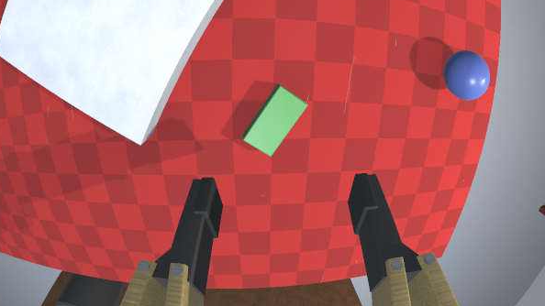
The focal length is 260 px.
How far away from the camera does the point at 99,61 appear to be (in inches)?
5.29

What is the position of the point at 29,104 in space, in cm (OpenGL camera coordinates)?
(-22.3, 4.3, -15.9)

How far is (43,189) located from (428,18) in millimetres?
397

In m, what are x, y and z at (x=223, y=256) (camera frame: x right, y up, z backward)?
(-0.048, -0.101, -0.235)

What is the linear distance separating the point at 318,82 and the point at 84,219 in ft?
0.835

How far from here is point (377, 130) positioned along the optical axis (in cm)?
20.1

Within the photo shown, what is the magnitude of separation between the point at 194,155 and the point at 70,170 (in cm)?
12.8

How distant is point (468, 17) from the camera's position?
16.7 centimetres

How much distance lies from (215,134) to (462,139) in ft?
0.786

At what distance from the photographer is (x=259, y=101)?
183mm

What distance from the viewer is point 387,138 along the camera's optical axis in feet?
0.672

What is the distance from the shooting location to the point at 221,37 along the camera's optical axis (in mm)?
163

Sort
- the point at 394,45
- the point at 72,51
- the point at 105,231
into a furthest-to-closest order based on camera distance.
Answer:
the point at 105,231
the point at 394,45
the point at 72,51

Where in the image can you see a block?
(274, 120)

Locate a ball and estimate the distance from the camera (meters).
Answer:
[466, 75], 0.152 meters

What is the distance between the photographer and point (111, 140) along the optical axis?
182 millimetres

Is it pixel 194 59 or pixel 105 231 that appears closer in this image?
pixel 194 59

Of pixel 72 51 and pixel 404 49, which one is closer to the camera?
pixel 72 51

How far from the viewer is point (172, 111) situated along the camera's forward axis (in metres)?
0.179

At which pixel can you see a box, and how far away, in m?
(107, 45), 0.131 m
